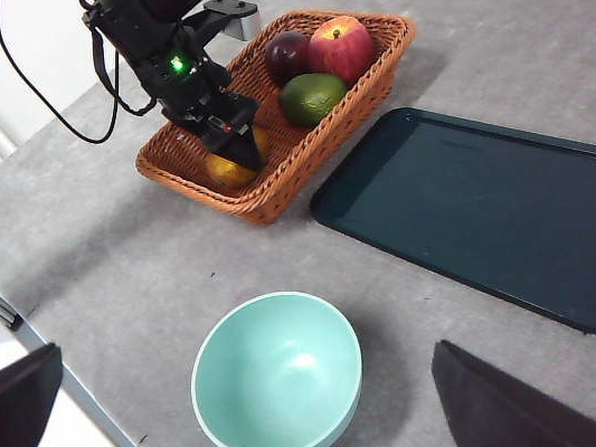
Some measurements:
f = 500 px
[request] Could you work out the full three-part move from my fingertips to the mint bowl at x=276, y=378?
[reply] right by 0.022 m, down by 0.170 m, forward by 0.218 m
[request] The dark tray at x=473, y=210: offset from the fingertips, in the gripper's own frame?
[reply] right by 0.188 m, down by 0.060 m, forward by 0.295 m
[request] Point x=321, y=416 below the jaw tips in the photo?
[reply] yes
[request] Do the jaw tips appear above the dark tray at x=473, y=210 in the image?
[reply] no
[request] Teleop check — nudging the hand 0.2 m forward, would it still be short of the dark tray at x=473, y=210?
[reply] yes
